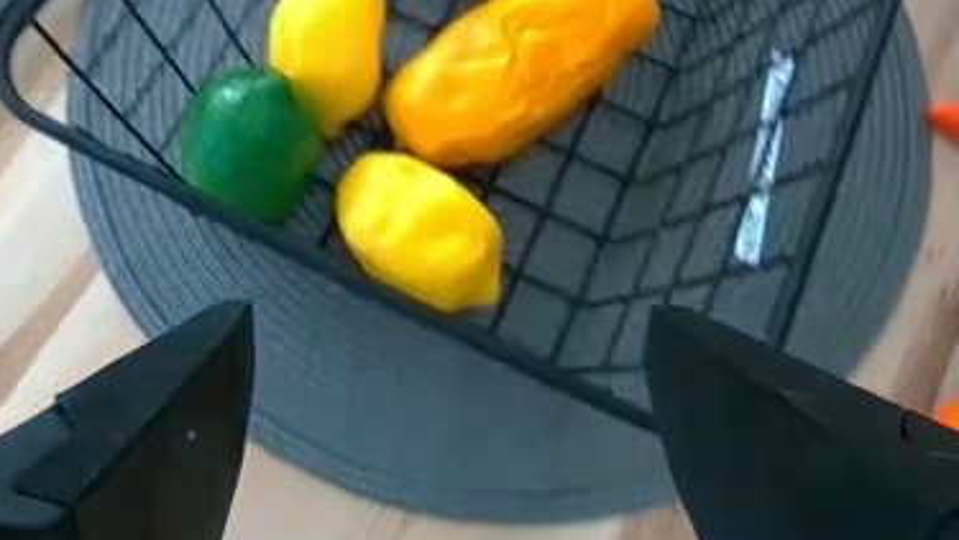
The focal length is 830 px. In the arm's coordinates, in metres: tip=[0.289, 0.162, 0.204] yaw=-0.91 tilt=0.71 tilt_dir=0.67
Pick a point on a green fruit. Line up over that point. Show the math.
Green fruit: pixel (249, 139)
Where the gripper would land: (428, 455)
Error right in the picture ≈ -0.062 m
Error up in the picture ≈ 0.100 m
Picture right, in the arm's axes = (cos(yaw), sin(yaw)) = (cos(-0.91), sin(-0.91)) = (0.614, -0.790)
Picture up, in the arm's axes = (-sin(yaw), cos(yaw)) = (0.790, 0.614)
Move = error right · picture right + error up · picture up = -0.062 · (0.614, -0.790) + 0.100 · (0.790, 0.614) = (0.041, 0.110) m
Goal = tip + move = (0.289, 0.162) + (0.041, 0.110) = (0.330, 0.272) m
Distance to move = √(0.041² + 0.110²) = 0.117 m
Already lined up (within 0.02 m)? 0.117 ≥ 0.02, so no
